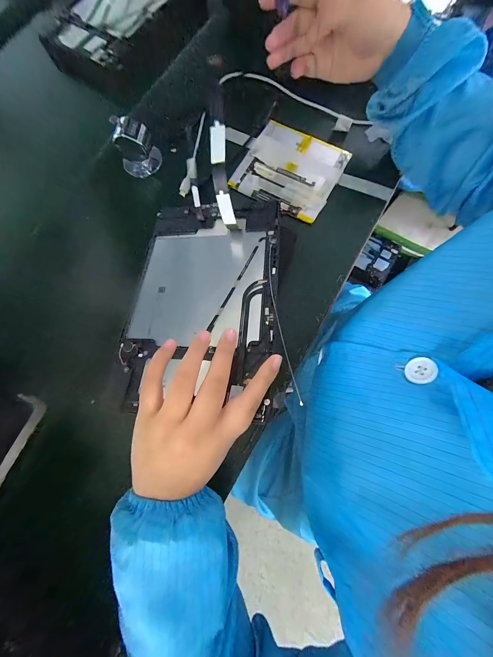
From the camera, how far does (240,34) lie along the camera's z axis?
1.400 ft

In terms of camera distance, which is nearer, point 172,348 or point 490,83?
point 172,348

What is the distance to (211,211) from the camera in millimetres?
295

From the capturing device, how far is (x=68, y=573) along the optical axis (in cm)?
27.1

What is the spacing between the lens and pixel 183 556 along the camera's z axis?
0.174 meters

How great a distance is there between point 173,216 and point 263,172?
0.139m

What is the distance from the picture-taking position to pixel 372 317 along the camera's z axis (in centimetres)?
21.9

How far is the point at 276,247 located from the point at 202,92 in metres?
0.305

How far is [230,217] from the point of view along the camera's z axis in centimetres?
26.3

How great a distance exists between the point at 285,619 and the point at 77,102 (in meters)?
1.411

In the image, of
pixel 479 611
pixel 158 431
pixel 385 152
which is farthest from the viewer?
pixel 385 152

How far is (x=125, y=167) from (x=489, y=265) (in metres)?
0.430

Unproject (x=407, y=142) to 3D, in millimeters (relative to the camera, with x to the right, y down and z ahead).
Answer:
(190, -219, 299)

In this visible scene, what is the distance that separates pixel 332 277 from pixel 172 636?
33.9 cm

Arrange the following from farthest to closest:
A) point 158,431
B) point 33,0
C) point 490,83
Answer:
point 33,0, point 490,83, point 158,431

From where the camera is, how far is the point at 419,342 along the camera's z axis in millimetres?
187

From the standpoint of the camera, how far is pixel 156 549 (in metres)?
0.169

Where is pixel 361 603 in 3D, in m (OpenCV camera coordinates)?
(0.065, 0.155, 0.143)

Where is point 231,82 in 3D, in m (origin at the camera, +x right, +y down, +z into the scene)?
(-0.023, -0.367, 0.379)

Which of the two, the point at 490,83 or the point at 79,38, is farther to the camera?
the point at 79,38

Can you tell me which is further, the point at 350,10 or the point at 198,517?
the point at 350,10

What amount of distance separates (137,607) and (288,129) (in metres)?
0.520

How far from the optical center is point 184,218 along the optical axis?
30.1 cm
